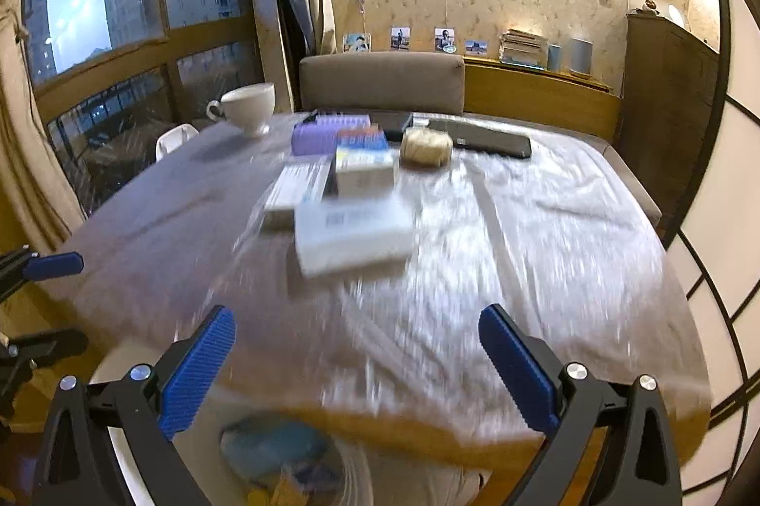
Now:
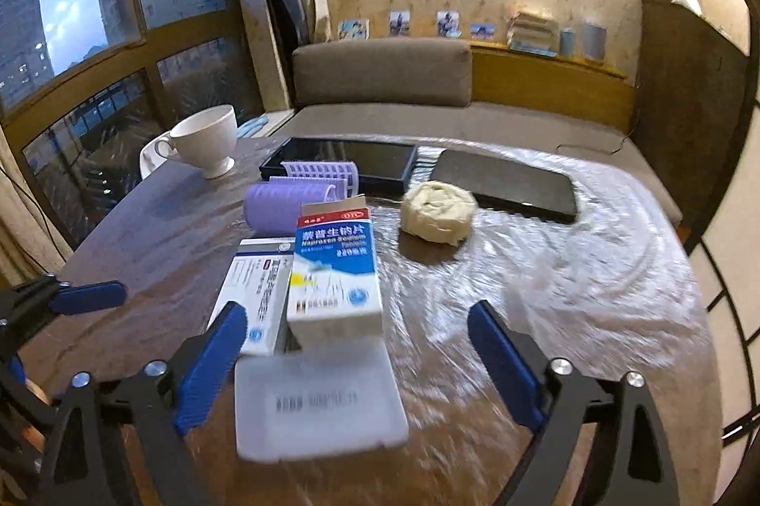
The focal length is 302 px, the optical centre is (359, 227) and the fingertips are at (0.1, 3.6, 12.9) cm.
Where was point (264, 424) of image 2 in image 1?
[318, 231]
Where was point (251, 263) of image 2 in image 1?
[299, 167]
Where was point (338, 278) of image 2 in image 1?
[366, 153]
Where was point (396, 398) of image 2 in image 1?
[405, 215]
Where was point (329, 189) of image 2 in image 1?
[354, 127]
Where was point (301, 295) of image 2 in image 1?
[343, 162]
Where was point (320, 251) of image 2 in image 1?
[354, 145]
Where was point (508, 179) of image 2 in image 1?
[479, 135]
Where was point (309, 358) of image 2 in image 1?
[347, 199]
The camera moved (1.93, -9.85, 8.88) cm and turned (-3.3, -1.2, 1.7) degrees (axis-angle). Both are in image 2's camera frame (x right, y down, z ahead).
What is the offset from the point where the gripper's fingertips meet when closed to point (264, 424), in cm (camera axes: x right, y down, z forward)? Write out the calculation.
Same point in image 1: (318, 231)
Lens distortion: too large to triangulate
Estimated depth ≈ 11.1 cm
Right of the camera ≈ -4.3 cm
Down from the camera ≈ 9.0 cm
From the fingertips = (right, down, depth) - fingertips = (-4.3, 9.0, 11.1) - (0.1, 3.6, 12.9) = (-4.4, 5.4, -1.8) cm
Between the fingers? no
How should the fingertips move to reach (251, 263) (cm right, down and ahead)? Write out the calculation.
Same point in image 1: (299, 167)
Lens distortion: small
Corrected for the turn = (299, 167) rotated by (3.3, 1.2, -1.7) degrees = (303, 151)
Disparity in y = 151 - 263 = -112 px
Pixels from centre = 151 - 227 = -76 px
Depth = (focal length · move down - pixels from centre · move ahead) / disparity = (302 · (-9.85) - (-76) · 8.88) / (-112) = (-2974.7 - (-674.88)) / (-112) = -2299.82 / (-112) = 20.5 cm
Right of the camera ≈ -7.7 cm
Down from the camera ≈ 2.6 cm
From the fingertips = (right, down, depth) - fingertips = (-7.7, 2.6, 20.5) - (0.1, 3.6, 12.9) = (-7.8, -1.0, 7.6) cm
Between the fingers? no
